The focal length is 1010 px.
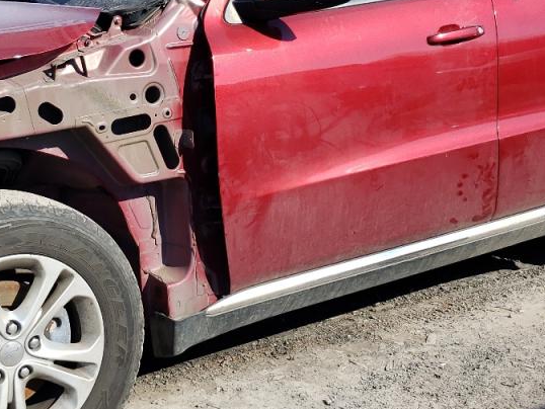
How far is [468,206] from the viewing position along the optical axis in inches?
151

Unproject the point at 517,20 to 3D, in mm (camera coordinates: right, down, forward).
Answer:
(904, -683, 3781)

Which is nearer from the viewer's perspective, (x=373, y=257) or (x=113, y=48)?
(x=113, y=48)

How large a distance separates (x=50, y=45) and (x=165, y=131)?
18.2 inches

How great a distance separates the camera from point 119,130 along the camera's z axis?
9.78 feet

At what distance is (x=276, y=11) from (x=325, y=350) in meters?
1.39

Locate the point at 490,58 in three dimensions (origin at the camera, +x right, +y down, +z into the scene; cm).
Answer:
(79, -53, 371)

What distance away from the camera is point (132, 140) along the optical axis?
3013 millimetres

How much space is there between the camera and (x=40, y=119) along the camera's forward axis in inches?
111

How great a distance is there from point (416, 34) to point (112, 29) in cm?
110

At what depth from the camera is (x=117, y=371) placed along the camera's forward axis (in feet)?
9.96

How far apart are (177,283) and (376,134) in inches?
33.9

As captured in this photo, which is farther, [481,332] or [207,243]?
[481,332]

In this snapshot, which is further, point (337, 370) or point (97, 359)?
point (337, 370)

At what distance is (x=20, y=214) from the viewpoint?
9.18 feet

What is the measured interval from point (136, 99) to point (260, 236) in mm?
621

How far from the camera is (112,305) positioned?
2.99 m

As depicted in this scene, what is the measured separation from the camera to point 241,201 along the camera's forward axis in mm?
3192

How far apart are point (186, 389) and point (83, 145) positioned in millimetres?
1056

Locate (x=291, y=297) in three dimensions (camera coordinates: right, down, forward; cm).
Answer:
(6, 31, 343)

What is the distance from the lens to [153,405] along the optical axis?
11.4 feet
